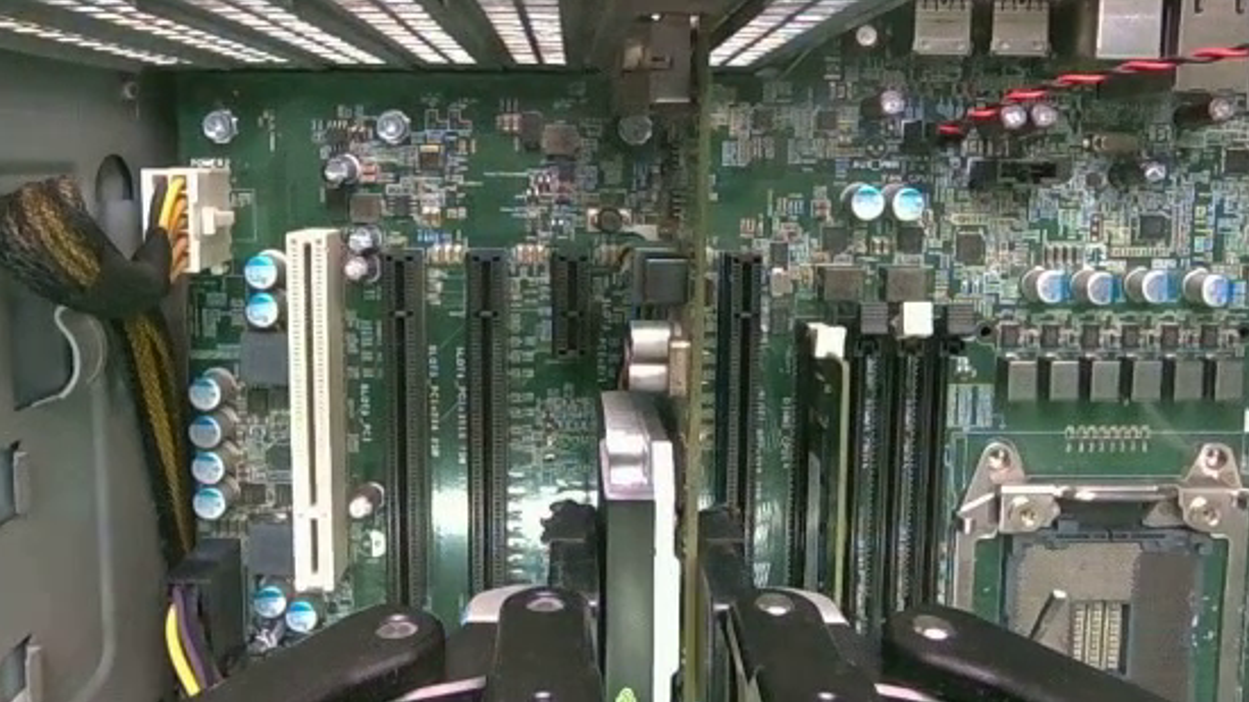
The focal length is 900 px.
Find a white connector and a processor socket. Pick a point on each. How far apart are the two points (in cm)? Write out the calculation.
White connector: at (316, 412), depth ≈ 21.1 cm
Processor socket: at (1107, 537), depth ≈ 22.5 cm
Difference in the image plane ≈ 19.9 cm
Depth difference = 22.5 - 21.1 = 1.4 cm
Total distance = sqrt(difference in the image plane^2 + depth difference^2) = sqrt(19.9^2 + 1.4^2) = 19.9 cm
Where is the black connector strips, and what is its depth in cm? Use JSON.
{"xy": [487, 412], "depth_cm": 22.2}
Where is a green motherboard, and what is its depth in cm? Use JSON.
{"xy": [1004, 255], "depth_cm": 22.1}
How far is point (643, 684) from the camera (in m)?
0.141
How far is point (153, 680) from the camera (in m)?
0.216
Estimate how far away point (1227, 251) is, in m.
0.222
